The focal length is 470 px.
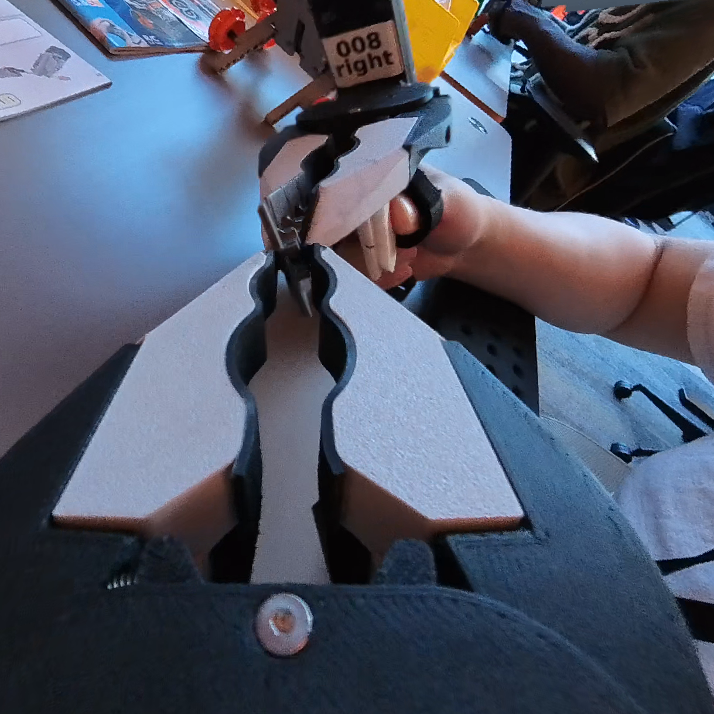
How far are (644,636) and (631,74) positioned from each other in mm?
1147

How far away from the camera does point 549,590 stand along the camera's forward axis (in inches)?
2.53

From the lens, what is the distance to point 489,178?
1.893 ft

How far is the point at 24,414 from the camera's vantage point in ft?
0.549

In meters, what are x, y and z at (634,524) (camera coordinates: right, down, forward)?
(0.157, 0.093, 0.317)

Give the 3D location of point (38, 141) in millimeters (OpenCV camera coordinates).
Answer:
(-175, -118, 223)

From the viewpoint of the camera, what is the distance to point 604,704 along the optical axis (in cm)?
5.3

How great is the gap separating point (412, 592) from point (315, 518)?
173 mm

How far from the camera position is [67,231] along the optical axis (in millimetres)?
210

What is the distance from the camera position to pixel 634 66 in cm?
91.6

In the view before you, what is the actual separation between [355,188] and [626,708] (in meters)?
0.145

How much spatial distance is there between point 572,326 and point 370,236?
0.925ft

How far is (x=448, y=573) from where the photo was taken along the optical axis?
0.067 metres

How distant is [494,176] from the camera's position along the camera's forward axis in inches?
23.15

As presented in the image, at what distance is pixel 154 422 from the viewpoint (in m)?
0.077

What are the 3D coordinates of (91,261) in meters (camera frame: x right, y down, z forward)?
(-0.131, -0.048, 0.211)
